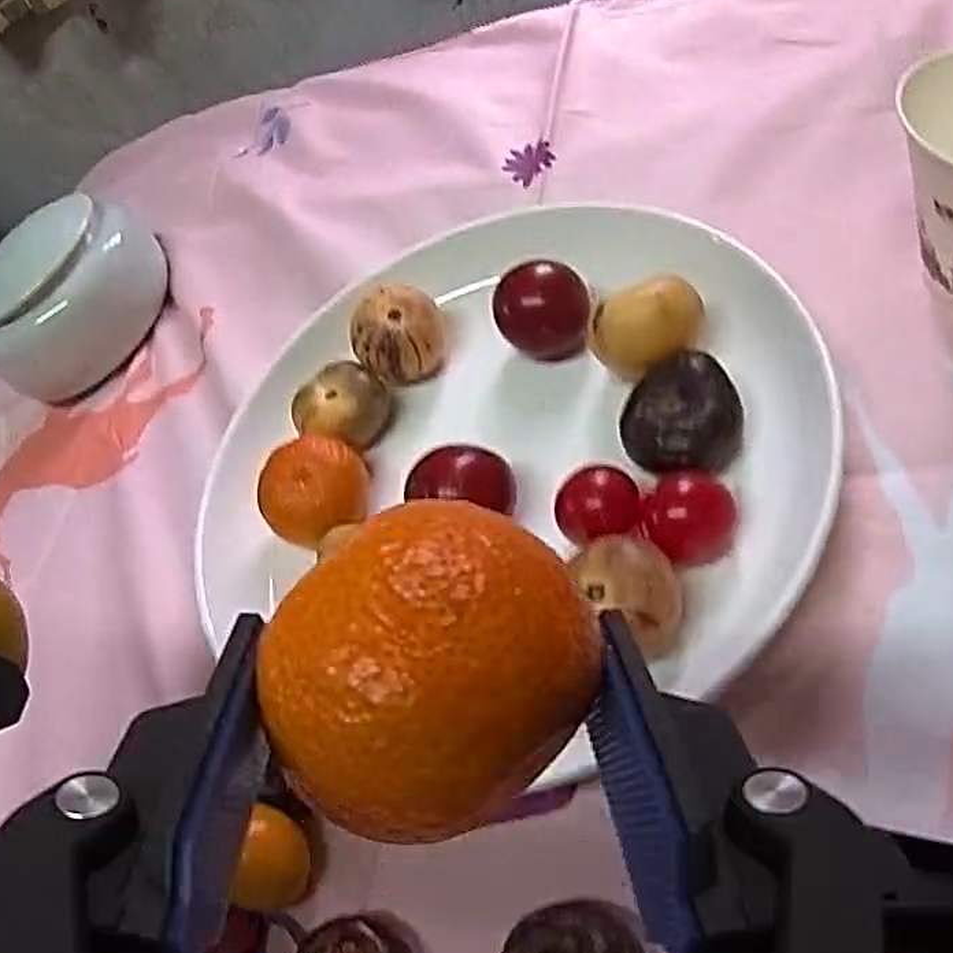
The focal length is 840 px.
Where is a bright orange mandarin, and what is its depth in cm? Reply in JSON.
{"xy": [427, 666], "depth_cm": 9.6}
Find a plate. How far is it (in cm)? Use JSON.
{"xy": [804, 405], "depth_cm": 27.5}
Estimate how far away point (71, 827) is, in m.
0.072
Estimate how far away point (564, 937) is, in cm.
21.2
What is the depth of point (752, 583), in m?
0.258
